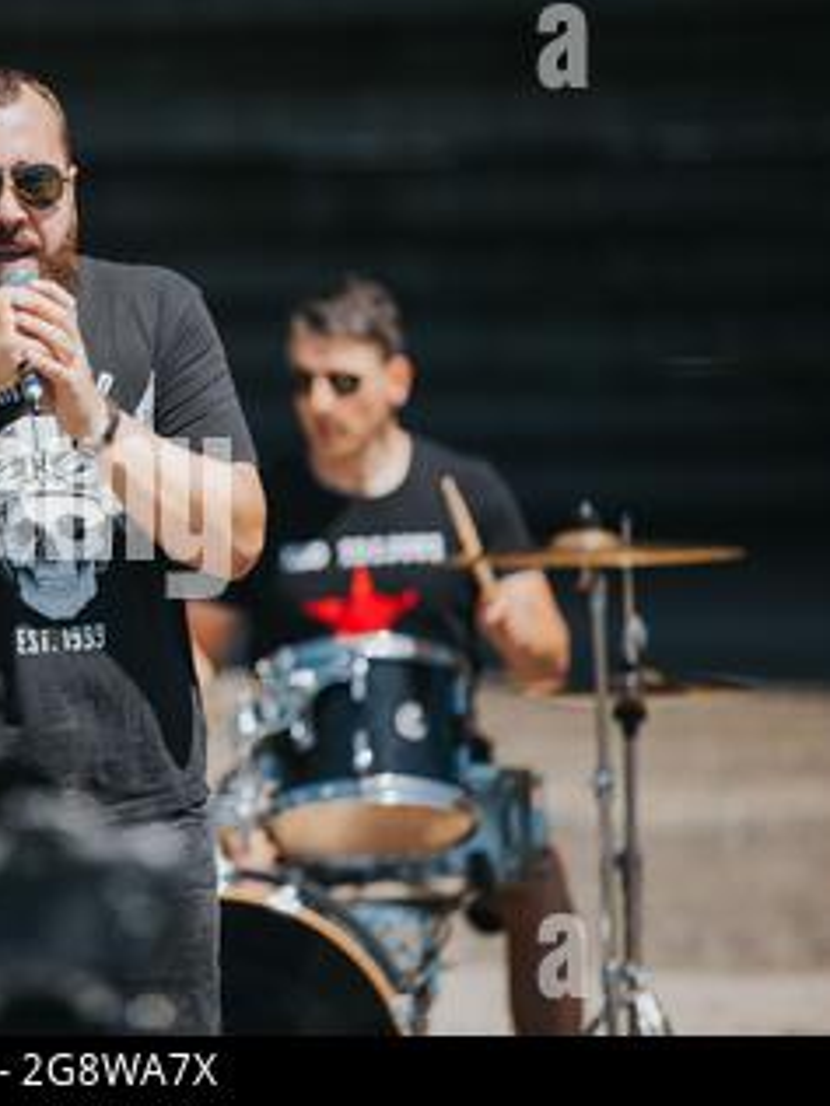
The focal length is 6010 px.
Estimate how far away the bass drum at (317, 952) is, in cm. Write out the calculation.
Endpoints: (221, 993), (402, 994)
True span ≈ 31.9 cm
Span in pixels = √((402 − 221)² + (994 − 993)²) = 181 px
Distance = focal length × true span / span in pixels = 6010 × 31.9 / 181 = 1059.2 cm
